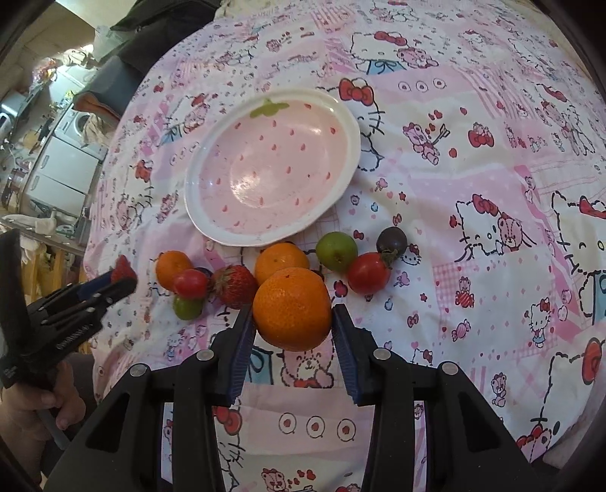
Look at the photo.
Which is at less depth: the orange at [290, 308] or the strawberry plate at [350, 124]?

The orange.

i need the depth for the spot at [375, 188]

Approximately 18.0 centimeters.

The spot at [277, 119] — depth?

Approximately 25.1 centimeters.

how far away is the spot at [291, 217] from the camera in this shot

Approximately 21.0 centimeters.

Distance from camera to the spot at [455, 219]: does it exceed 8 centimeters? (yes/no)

Yes.

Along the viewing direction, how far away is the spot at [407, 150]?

Approximately 18.4 centimeters.

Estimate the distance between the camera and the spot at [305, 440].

Approximately 13.1 centimeters.

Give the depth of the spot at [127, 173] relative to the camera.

Approximately 30.9 centimeters.

